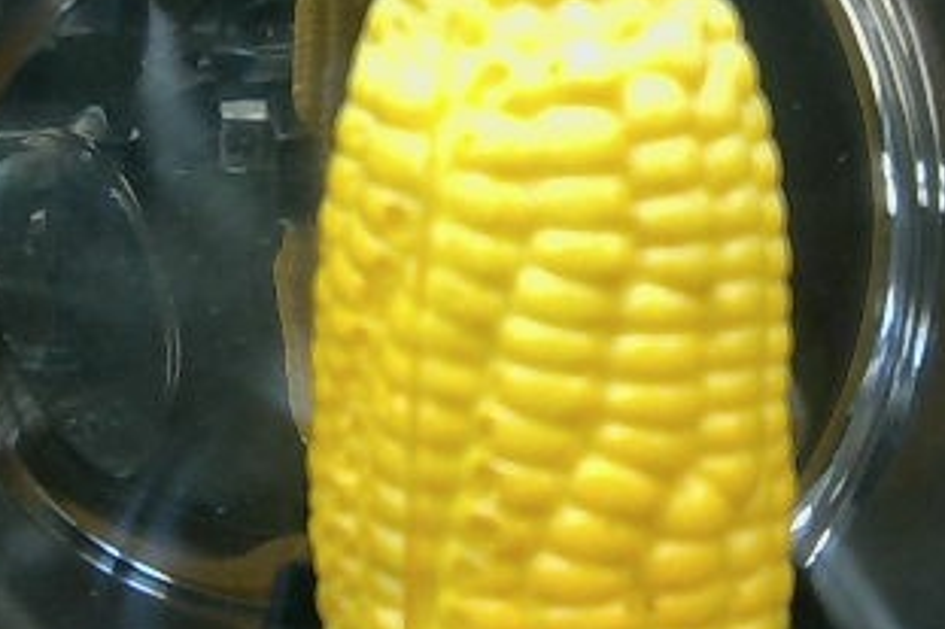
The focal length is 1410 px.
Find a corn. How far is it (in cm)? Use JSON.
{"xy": [554, 469], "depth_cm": 11.6}
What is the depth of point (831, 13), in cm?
21.5
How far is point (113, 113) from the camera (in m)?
0.240
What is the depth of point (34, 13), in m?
0.230
